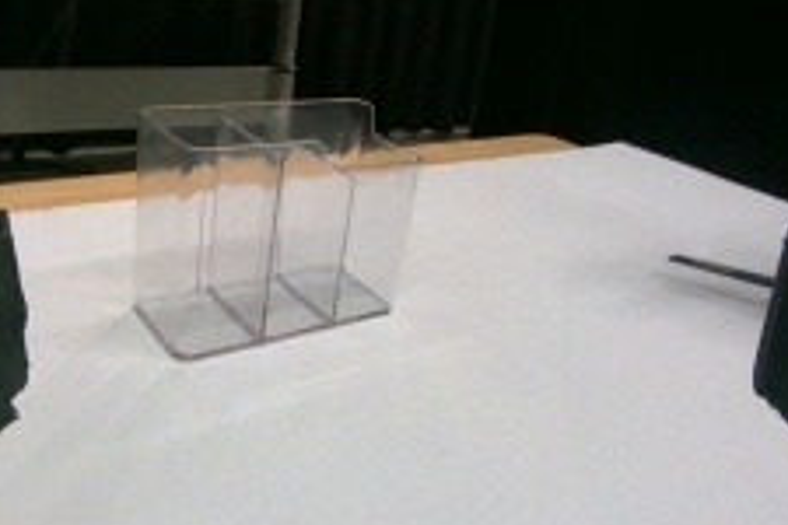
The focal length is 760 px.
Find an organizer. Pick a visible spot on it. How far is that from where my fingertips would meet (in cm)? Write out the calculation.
Where the fingertips would meet: at (383, 268), depth ≈ 11.4 cm
Organizer: at (274, 183), depth ≈ 33.4 cm
Ahead = object depth - fingertip depth = 33.4 - 11.4 = 22.0 cm
Right of the fingertips ≈ -2.9 cm
Down from the fingertips ≈ -2.3 cm
Total distance = sqrt(ahead^2 + right^2 + down^2) = sqrt(22.0^2 + (-2.9)^2 + (-2.3)^2) = 22.3 cm
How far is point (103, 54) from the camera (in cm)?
206.1
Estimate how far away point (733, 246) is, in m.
0.565
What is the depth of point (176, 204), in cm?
33.0
